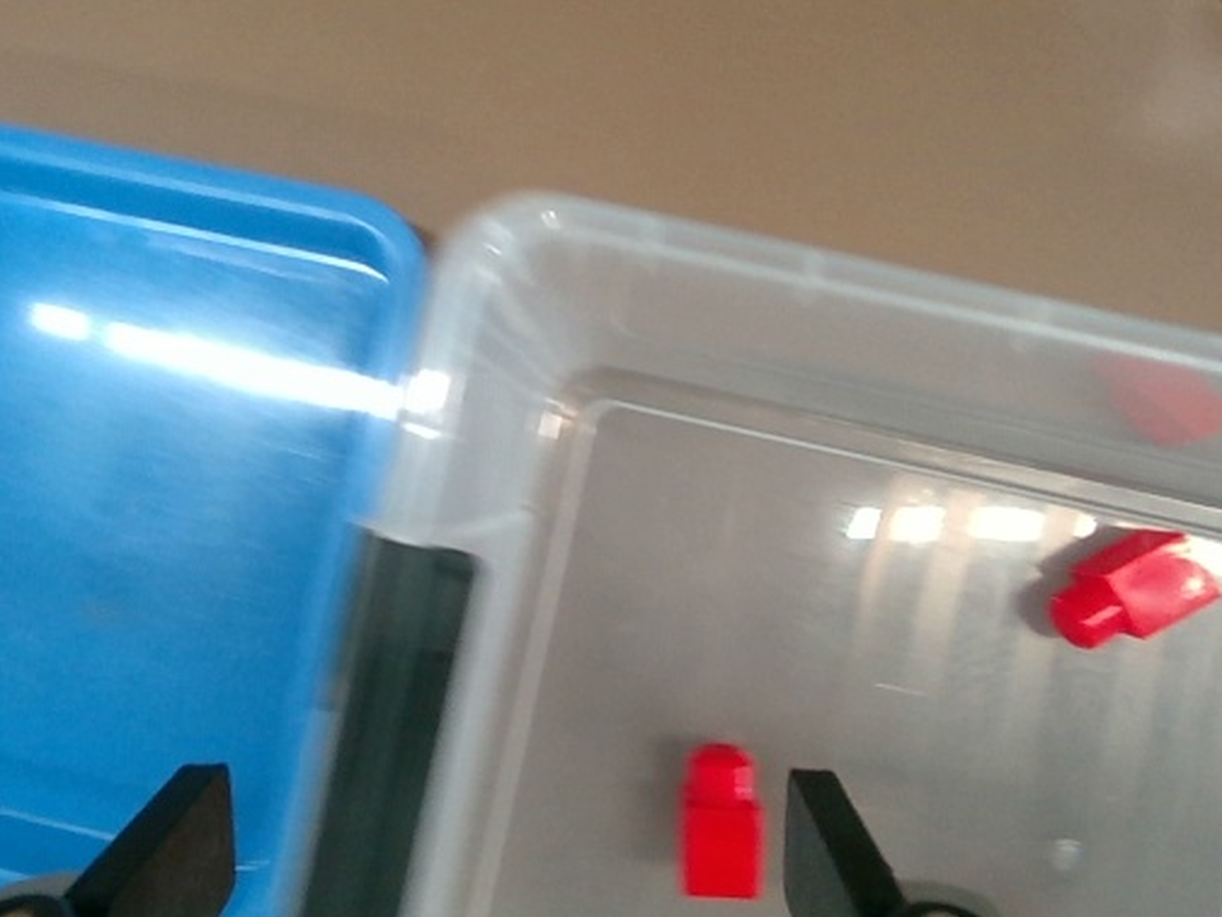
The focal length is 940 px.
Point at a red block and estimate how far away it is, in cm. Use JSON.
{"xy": [718, 845], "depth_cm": 38.1}
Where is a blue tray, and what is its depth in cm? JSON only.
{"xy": [93, 433], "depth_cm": 43.7}
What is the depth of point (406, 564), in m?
0.254
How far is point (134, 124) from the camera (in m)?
0.438
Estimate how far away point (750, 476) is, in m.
0.418
